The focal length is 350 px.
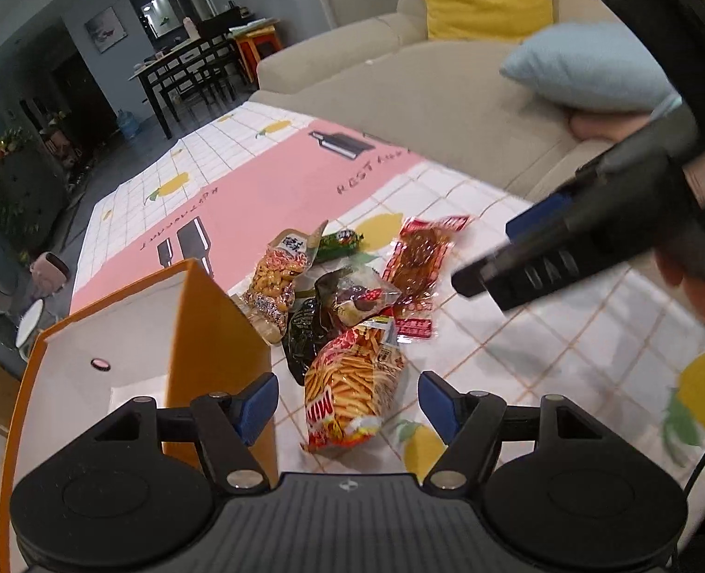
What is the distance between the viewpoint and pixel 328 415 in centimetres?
18.1

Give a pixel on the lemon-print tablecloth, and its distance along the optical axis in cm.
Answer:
(554, 321), 23.2 cm

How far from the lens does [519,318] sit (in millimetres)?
243

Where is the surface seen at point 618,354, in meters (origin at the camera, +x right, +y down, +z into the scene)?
(0.196, 0.048, 0.196)

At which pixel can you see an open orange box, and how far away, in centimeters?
[216, 329], 21.0 centimeters

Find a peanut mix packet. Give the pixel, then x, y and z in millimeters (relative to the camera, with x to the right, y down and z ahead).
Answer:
(277, 274), at (-67, -11, 306)

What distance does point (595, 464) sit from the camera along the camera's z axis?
5.3cm

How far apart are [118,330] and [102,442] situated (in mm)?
234

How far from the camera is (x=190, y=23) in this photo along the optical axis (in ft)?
6.820

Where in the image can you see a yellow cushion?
[485, 9]

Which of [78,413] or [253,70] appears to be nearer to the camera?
[78,413]

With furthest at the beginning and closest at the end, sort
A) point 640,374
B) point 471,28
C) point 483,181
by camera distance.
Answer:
point 471,28 > point 483,181 > point 640,374

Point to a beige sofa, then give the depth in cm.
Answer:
(392, 93), 59.2 cm

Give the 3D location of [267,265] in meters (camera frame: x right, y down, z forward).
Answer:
(-0.080, -0.020, 0.317)

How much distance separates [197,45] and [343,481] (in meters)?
3.348

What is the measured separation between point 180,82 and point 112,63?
1.536 metres

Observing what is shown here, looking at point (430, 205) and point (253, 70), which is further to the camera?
point (253, 70)

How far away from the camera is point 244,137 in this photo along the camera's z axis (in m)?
0.666

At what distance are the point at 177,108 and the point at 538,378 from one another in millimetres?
4343

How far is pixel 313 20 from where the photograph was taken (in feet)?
6.213

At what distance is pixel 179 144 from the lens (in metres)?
0.836

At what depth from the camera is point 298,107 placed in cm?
71.2

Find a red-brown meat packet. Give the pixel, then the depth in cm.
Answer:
(417, 260), 29.1 cm
